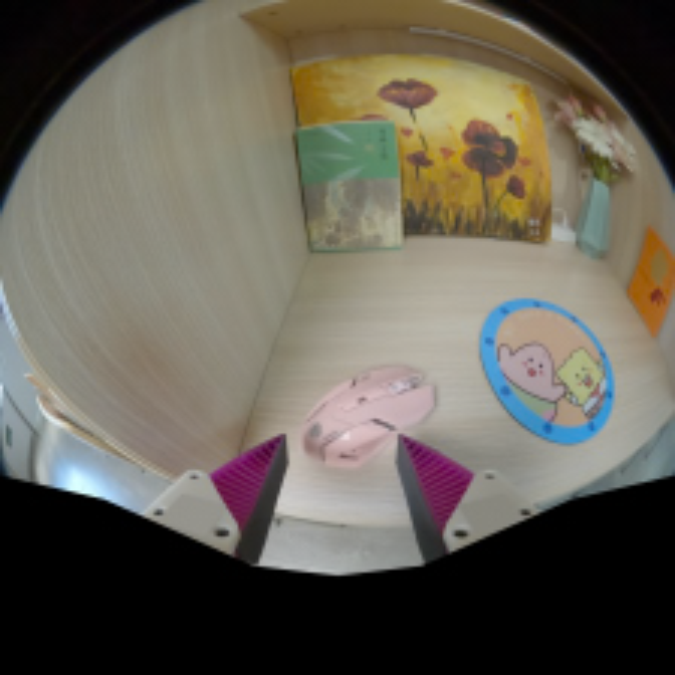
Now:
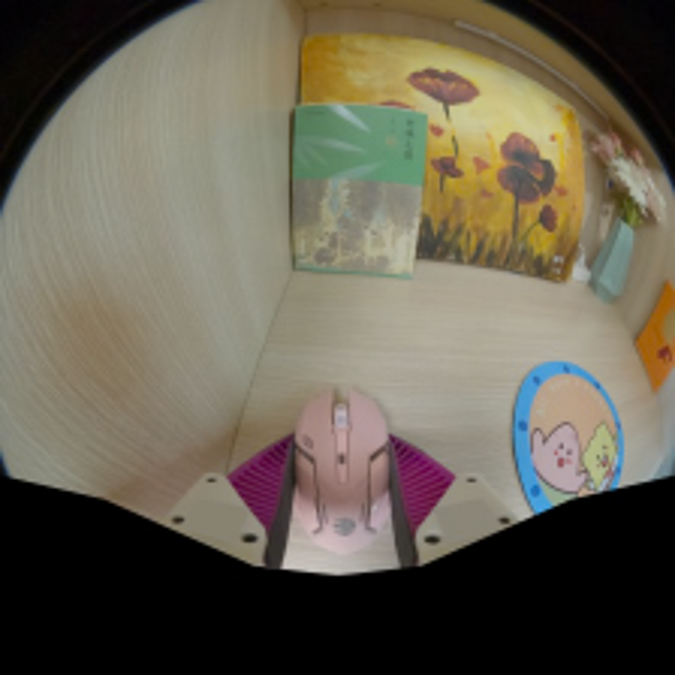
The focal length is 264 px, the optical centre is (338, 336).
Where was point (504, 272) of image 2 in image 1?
[484, 238]
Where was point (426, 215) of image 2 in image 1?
[408, 200]
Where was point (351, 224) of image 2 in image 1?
[349, 213]
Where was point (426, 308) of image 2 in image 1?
[411, 268]
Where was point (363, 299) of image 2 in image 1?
[363, 267]
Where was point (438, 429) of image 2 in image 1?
[415, 341]
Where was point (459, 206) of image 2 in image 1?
[434, 189]
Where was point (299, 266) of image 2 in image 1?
[315, 249]
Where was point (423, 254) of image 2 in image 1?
[411, 230]
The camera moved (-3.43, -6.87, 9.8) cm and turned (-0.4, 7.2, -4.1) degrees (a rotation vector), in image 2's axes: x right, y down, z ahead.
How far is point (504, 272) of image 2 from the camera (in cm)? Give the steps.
In image 1: (484, 238)
Lens distortion: too large to triangulate
Depth by eye ≈ 36.8 cm
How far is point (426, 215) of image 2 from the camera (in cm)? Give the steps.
In image 1: (408, 200)
Lens distortion: too large to triangulate
Depth by eye ≈ 33.6 cm
